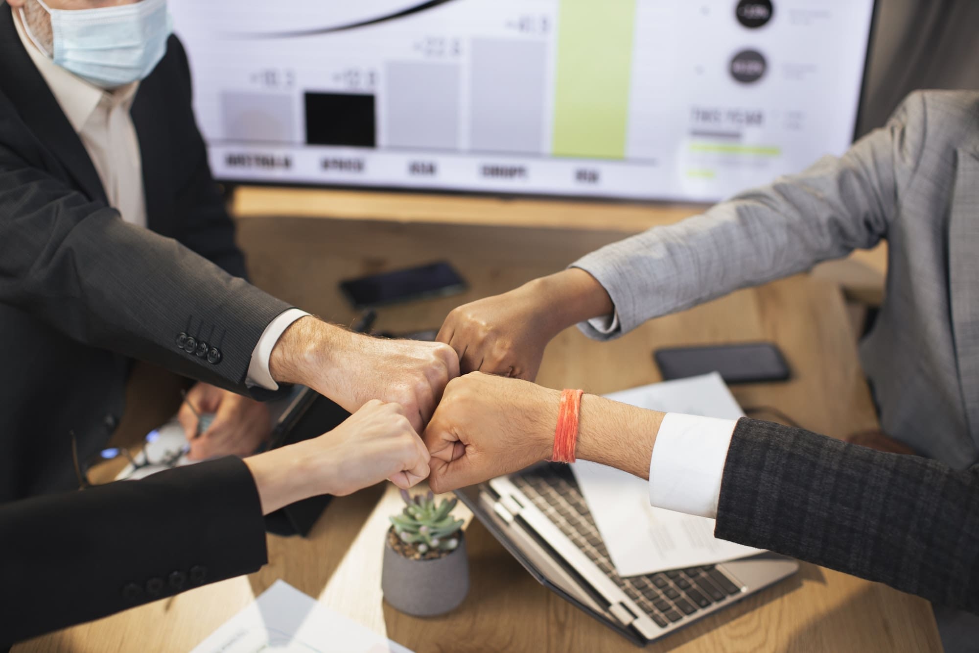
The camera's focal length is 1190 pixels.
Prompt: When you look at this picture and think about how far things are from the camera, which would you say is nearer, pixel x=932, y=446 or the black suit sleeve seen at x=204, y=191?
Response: pixel x=932, y=446

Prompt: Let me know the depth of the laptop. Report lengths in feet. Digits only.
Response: 3.5

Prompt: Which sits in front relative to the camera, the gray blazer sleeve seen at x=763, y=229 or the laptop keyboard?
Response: laptop keyboard

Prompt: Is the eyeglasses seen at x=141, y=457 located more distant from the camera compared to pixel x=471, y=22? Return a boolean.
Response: false

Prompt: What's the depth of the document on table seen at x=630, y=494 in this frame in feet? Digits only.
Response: 3.7

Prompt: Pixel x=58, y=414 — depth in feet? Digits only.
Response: 4.0

